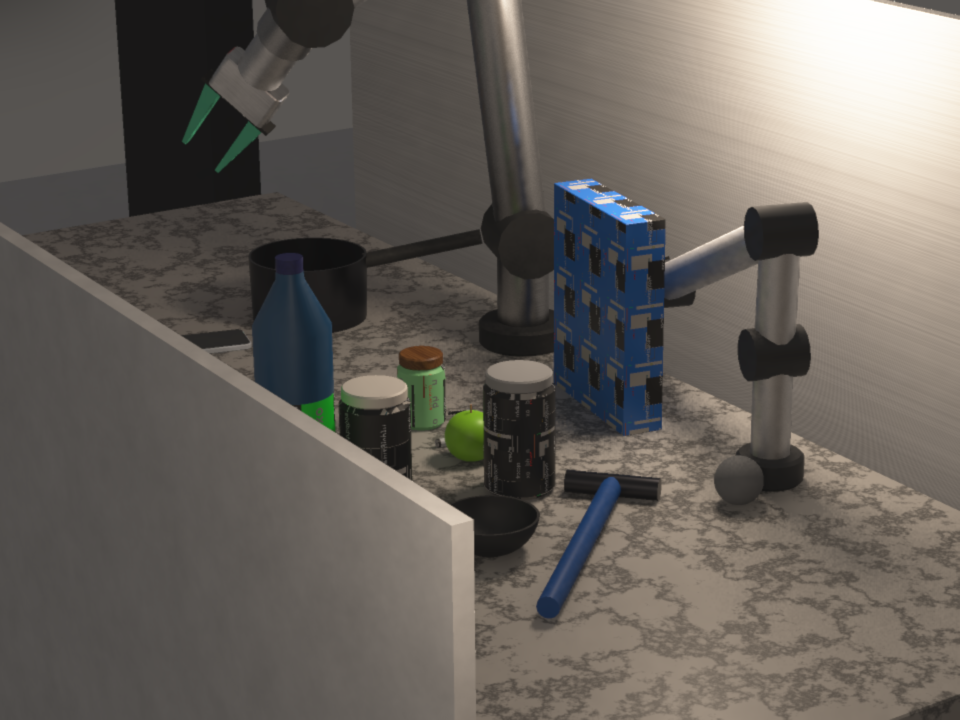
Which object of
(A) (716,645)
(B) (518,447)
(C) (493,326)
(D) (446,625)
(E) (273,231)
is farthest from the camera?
(E) (273,231)

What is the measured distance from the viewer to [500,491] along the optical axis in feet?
8.22

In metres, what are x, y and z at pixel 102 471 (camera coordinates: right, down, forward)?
(-0.397, 0.117, 2.280)

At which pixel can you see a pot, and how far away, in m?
(347, 273), 3.063 m

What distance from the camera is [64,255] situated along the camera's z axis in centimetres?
345.0

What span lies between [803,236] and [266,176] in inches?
192.74

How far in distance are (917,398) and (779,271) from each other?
15.33 inches

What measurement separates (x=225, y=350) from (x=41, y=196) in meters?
4.14

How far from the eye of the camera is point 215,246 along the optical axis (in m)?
3.49

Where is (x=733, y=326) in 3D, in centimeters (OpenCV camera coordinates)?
(35.4, -4.7, 302.6)

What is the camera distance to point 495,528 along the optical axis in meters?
2.41

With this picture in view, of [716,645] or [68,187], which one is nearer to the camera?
[716,645]

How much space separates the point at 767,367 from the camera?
8.123ft

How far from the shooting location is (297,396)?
236.9cm

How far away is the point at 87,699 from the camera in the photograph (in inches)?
96.97

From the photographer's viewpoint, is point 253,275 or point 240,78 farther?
point 253,275

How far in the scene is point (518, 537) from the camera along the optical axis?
2332mm

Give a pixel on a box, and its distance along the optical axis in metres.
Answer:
[609,304], 2.676 metres

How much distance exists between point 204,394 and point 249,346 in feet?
3.30
